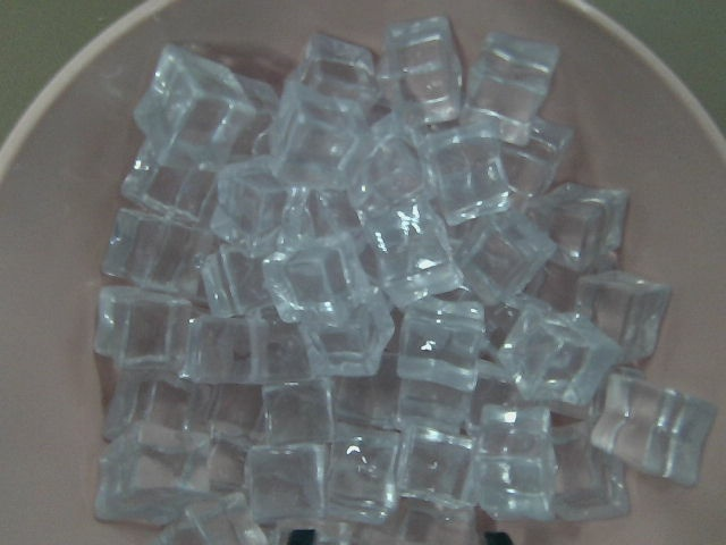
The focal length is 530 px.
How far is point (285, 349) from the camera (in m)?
0.162
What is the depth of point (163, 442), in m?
0.151
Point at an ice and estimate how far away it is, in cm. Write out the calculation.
Location: (656, 428)
Opposite edges: (640, 471), (666, 388)
Apparent span = √((666 − 640)² + (471 − 388)²) = 87 px
Real span ≈ 2.6 cm
Distance = focal length × real span ÷ apparent span = 530 × 2.6 ÷ 87 = 15.8 cm
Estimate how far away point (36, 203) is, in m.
0.129
